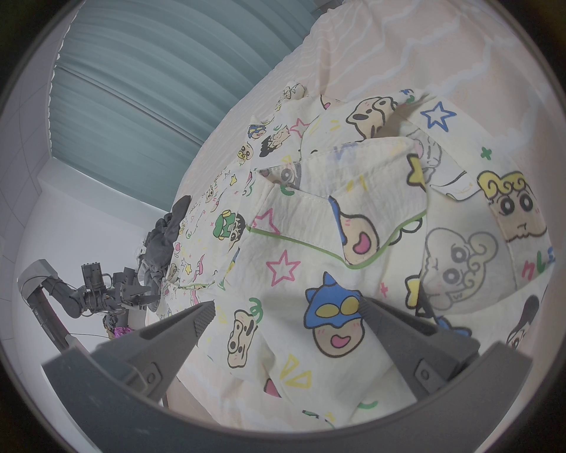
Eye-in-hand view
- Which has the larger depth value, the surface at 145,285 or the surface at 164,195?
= surface at 164,195
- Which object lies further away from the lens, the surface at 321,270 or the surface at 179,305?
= surface at 179,305
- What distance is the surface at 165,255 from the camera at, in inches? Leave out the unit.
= 17.8
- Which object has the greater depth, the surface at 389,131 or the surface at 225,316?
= surface at 225,316
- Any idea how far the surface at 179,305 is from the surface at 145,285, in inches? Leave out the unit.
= 16.5
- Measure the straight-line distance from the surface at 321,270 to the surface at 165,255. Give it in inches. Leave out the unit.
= 22.2
